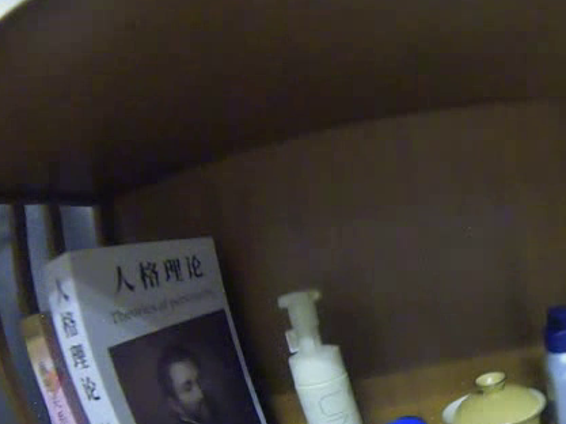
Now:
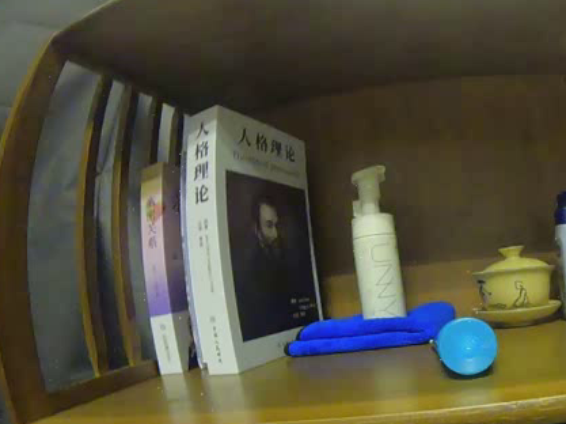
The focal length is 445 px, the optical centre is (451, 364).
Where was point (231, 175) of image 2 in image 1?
[118, 351]
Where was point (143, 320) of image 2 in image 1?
out of view
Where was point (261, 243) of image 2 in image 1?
[183, 417]
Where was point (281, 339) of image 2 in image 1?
out of view
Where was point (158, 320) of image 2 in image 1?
out of view
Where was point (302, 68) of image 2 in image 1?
[190, 135]
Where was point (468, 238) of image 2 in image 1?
[435, 342]
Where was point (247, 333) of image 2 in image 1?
out of view
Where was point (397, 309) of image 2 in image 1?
out of view
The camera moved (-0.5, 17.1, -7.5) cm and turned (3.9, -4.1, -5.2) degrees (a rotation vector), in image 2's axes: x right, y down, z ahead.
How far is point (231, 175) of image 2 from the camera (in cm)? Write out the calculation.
In image 1: (118, 351)
Lens distortion: too large to triangulate
Estimated depth: about 31.4 cm
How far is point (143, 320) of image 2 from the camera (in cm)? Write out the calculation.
In image 1: out of view, so can't triangulate
Estimated depth: about 35.7 cm
